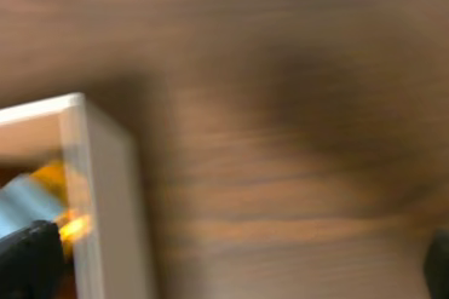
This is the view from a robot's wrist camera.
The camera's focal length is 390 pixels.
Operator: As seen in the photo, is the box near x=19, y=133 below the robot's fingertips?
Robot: no
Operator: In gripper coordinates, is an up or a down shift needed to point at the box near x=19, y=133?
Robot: down
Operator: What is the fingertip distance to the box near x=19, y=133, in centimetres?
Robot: 18.7 centimeters
